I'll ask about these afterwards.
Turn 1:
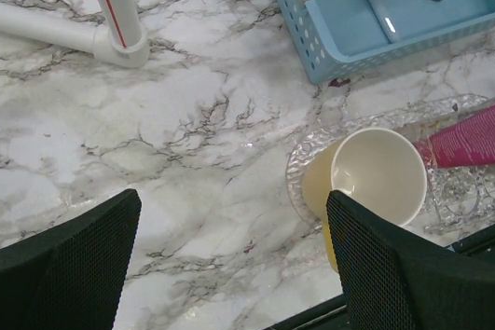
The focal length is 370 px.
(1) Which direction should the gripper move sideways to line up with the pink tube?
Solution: right
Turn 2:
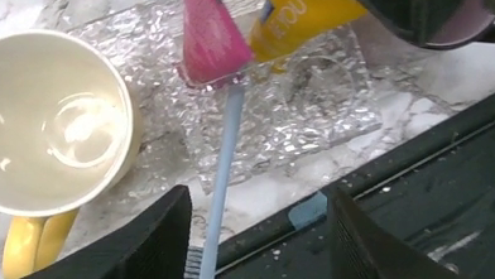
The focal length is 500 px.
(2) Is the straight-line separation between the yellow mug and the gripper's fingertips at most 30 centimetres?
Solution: yes
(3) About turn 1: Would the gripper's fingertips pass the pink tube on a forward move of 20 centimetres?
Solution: yes
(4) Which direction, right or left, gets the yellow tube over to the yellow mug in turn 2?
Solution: left
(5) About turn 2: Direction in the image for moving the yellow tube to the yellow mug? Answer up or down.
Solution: down
